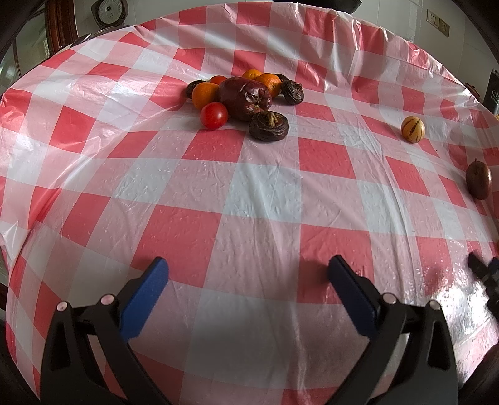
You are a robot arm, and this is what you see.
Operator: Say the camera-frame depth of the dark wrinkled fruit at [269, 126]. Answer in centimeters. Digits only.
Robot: 17.7
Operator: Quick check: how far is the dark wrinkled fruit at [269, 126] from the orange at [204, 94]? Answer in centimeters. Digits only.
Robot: 10.1
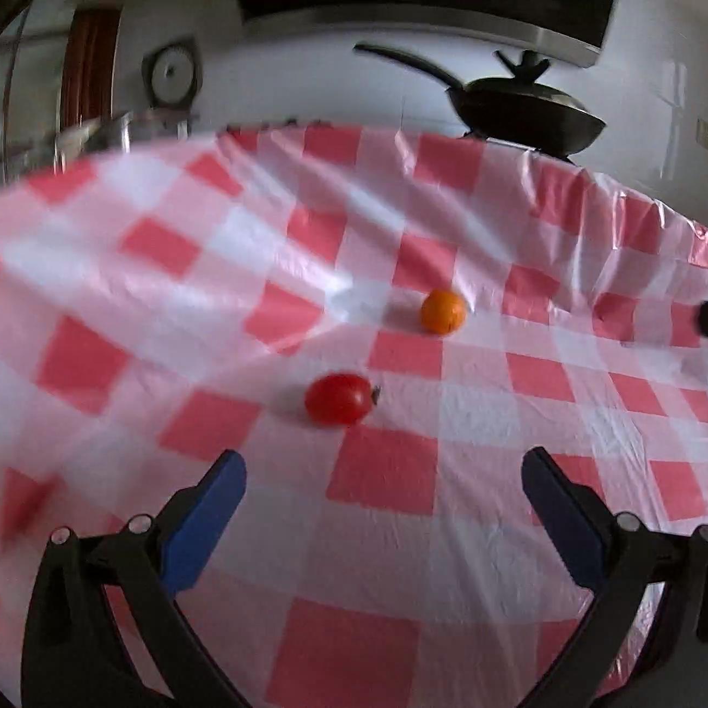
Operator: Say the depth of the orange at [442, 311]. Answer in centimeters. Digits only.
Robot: 27.7
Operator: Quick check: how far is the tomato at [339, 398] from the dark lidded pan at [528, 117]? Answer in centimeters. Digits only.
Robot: 50.4
